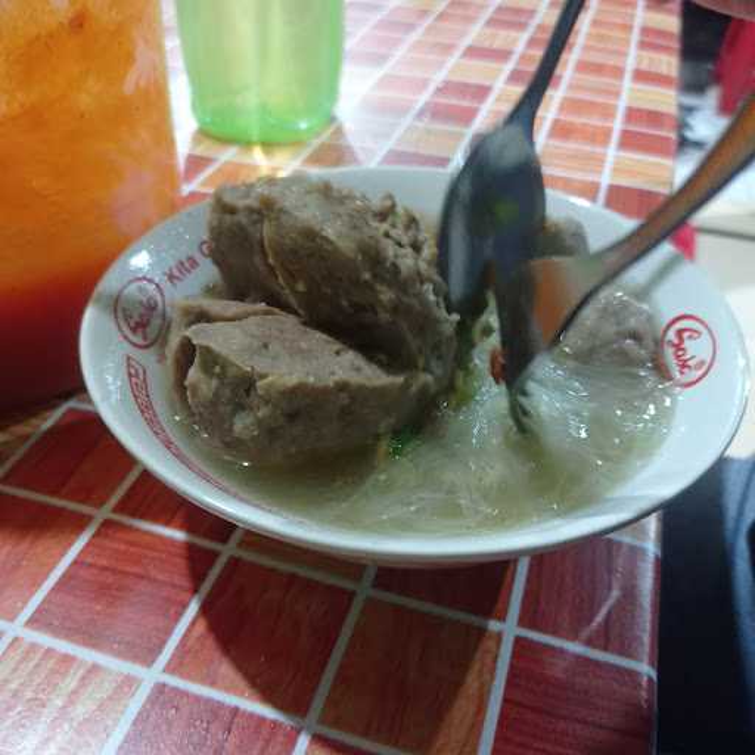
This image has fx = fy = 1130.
Prompt: Can u tell how long the soup in bowl at (459, 428) is
I need it in millimetres. No need to be exact. Tell me briefly.
Response: Approximately 174 millimetres.

Prompt: Estimate the distance that separates the sliced meatball at (289, 388) and the soup in bowl at (459, 428). I need it in millimetres. No need to be exact. Tell me briefly.
Response: Best guess: 66 millimetres.

